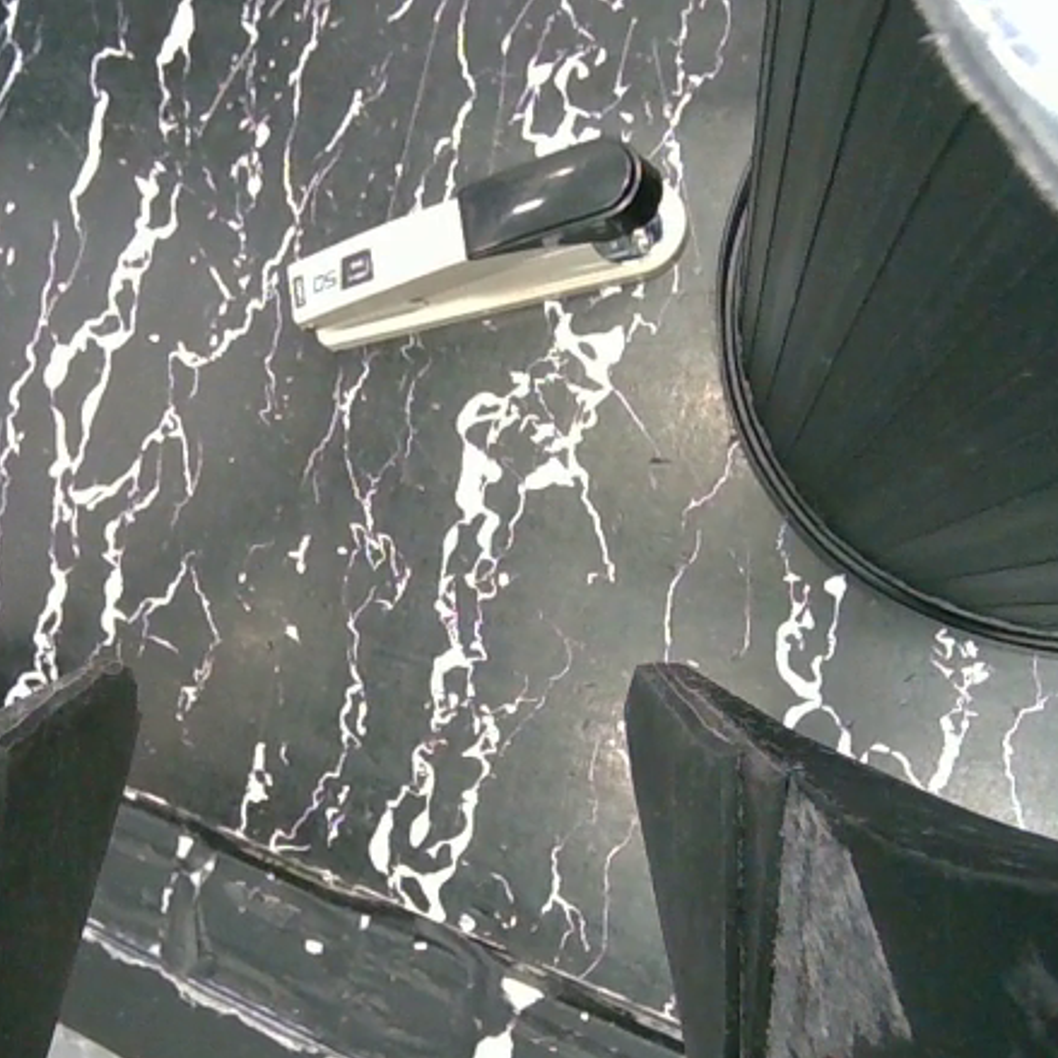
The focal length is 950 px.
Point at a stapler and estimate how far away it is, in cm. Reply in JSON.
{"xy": [577, 220], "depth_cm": 30.7}
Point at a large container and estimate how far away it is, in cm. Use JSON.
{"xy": [967, 384], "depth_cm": 12.3}
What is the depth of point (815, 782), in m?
0.09
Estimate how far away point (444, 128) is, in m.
0.38
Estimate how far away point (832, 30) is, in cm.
10.4
